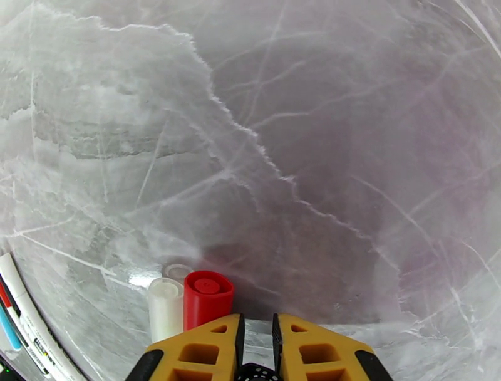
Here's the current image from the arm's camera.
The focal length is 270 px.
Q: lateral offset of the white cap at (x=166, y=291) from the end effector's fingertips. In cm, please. 3.8 left
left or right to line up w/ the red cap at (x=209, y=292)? left
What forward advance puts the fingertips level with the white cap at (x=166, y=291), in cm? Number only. 0.8
